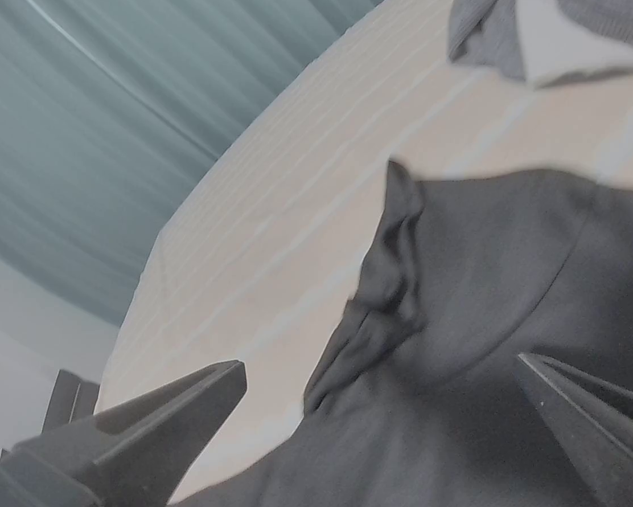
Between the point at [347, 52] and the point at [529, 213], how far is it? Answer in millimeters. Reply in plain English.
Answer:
About 657mm apart.
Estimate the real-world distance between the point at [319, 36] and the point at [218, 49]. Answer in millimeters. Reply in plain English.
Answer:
About 420mm, straight-line.
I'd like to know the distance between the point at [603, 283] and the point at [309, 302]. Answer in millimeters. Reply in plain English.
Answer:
182mm
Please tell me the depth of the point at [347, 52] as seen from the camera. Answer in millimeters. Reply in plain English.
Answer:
The depth is 587mm.
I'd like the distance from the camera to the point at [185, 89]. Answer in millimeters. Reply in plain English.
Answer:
Somewhere near 1123mm.
